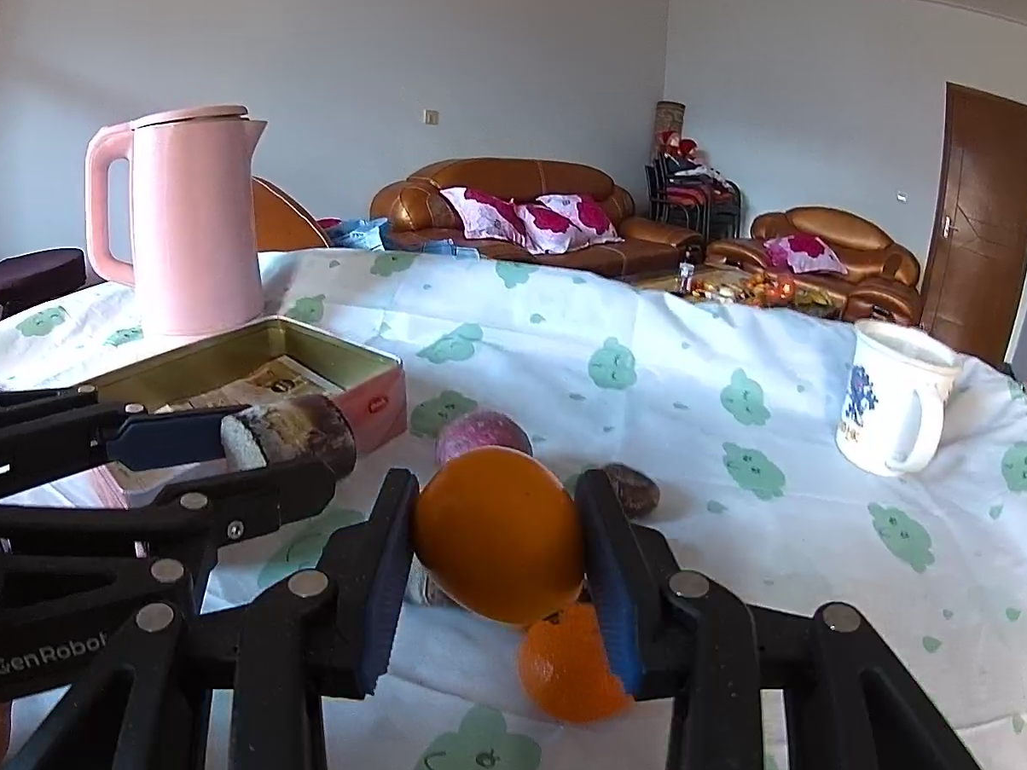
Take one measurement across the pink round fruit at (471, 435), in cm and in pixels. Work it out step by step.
Actual span: about 4.5 cm
Endpoints: (437, 440), (522, 430)
Span in pixels = sqrt((522 - 437)^2 + (440 - 430)^2) = 86 px
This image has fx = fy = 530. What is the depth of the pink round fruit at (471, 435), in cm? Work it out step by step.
Depth = focal length * actual span / span in pixels = 530 * 4.5 / 86 = 27.7 cm
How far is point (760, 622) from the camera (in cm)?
6.9
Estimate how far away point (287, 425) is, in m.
0.150
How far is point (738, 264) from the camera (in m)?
3.199
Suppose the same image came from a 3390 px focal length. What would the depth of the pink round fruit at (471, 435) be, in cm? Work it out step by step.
Depth = focal length * actual span / span in pixels = 3390 * 4.5 / 86 = 177.4 cm
